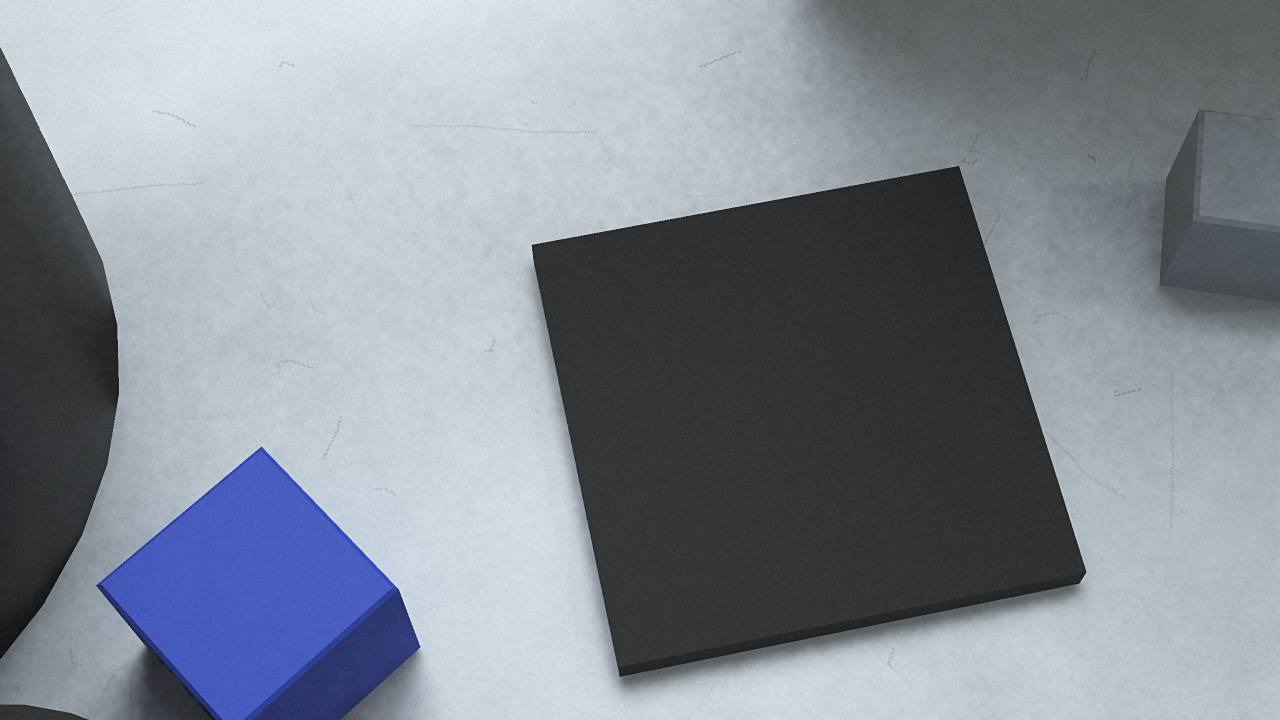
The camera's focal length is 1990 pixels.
Query: i need the depth for point (979, 534)
Roughly is fine.
Result: 42 cm.
Query: What is the depth value of point (300, 557)? Roughly is fine.
Result: 38 cm.
Query: What's the camera depth reading for the tile at (799, 420)? Roughly is fine.
Result: 43 cm.
Query: Tell me the distance from the viewpoint to the cube at (263, 603). Roughly is fine.
Result: 38 cm.
Query: Compute the depth difference, point (828, 190) minus point (261, 593). Roughly is fine.
Result: 7 cm.
